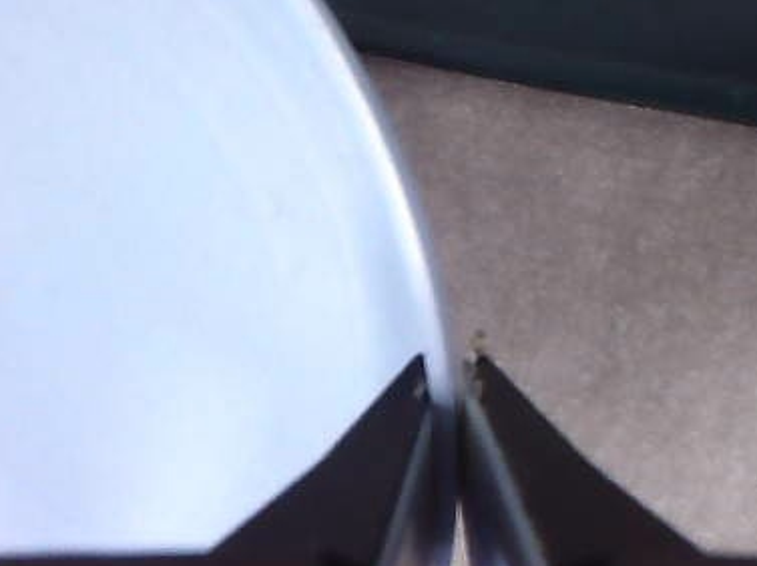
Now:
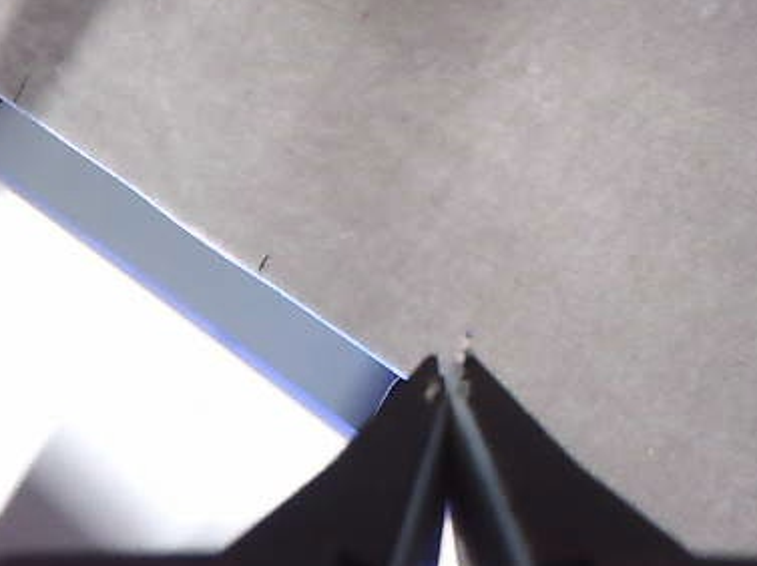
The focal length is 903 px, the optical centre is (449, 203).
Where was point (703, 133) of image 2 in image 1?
hidden
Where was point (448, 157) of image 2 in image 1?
hidden
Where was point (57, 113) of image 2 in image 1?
out of view
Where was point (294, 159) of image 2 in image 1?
out of view
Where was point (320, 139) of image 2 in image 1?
out of view
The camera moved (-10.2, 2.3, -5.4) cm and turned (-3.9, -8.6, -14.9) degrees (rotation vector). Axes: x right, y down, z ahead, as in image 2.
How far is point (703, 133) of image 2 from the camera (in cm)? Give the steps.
Same point in image 1: hidden, so can't triangulate
Depth: about 39.4 cm
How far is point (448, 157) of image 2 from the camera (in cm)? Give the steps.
Same point in image 1: hidden, so can't triangulate
Depth: about 44.0 cm
